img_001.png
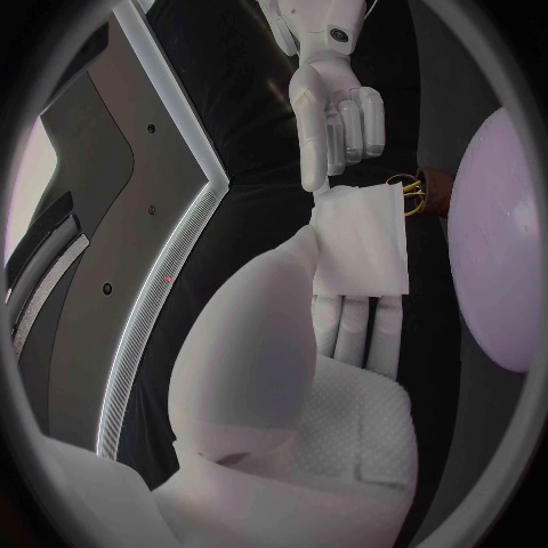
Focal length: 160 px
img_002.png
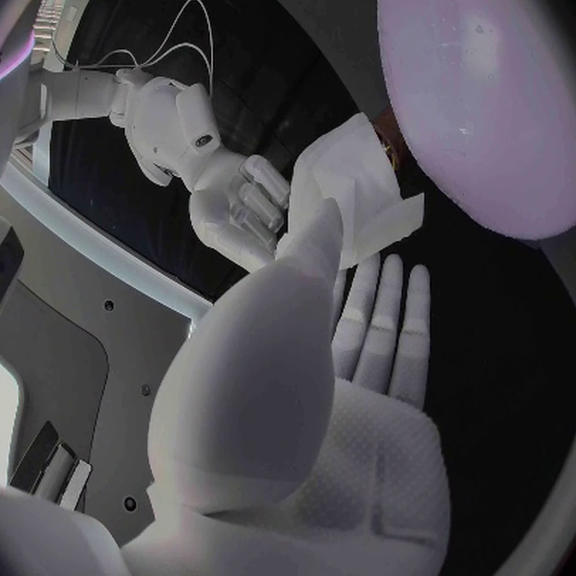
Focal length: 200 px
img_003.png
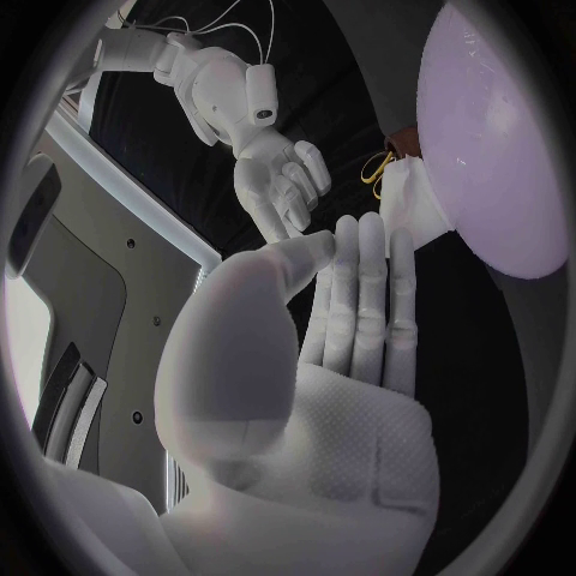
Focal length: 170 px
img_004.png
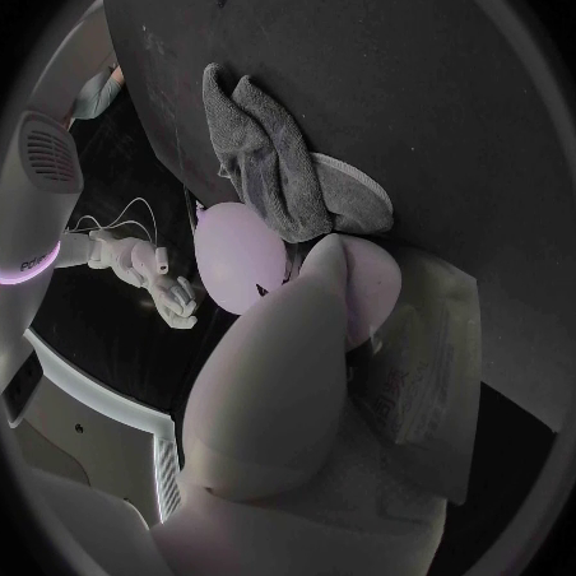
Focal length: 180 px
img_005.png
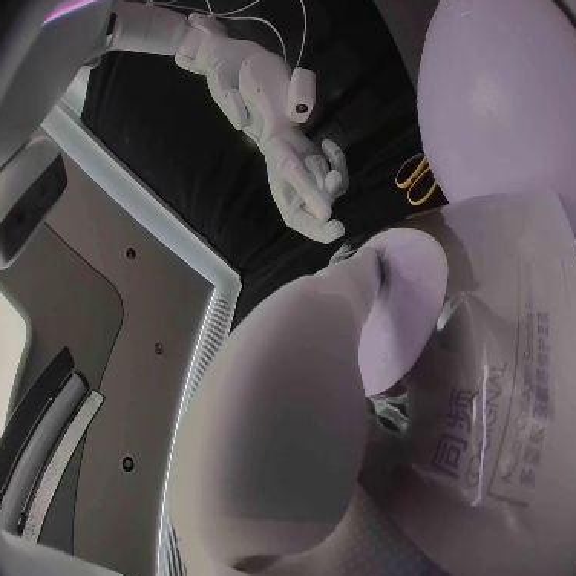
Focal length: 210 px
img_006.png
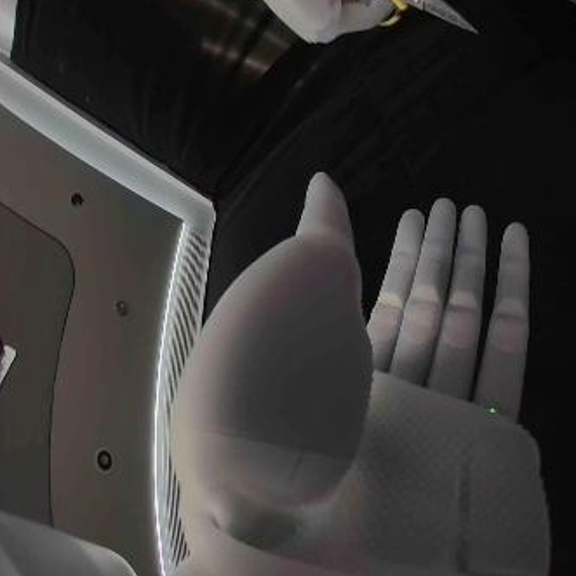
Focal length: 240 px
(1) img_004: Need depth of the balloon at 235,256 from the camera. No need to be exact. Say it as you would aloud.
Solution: two hundred forty-three millimetres
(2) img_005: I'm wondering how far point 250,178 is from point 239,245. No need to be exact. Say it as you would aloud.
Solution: five hundred thirty-seven millimetres
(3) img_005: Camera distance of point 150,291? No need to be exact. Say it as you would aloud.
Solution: one thousand three hundred twenty-five millimetres
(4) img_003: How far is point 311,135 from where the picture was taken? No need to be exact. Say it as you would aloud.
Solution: eight hundred forty-five millimetres
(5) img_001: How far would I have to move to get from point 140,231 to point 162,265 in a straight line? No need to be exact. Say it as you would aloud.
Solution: three hundred fifteen millimetres
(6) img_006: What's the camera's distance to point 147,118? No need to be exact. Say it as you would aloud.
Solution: one thousand two hundred millimetres
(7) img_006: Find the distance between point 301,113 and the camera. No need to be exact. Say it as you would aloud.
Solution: nine hundred ninety-five millimetres
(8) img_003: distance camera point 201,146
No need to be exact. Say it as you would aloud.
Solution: eight hundred eighty-one millimetres
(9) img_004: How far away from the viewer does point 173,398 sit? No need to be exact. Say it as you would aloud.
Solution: one thousand three hundred eighty-nine millimetres
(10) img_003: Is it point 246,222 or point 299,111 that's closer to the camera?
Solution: point 299,111
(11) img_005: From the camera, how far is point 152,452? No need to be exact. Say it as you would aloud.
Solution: one thousand thirty-three millimetres
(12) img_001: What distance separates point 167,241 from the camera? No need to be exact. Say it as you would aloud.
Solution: one thousand one hundred eighty-six millimetres
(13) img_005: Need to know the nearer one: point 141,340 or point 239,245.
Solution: point 141,340
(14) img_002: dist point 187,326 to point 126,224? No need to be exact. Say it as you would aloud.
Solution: eight hundred forty-seven millimetres
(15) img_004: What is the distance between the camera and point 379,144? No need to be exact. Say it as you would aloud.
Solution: eighty-nine millimetres
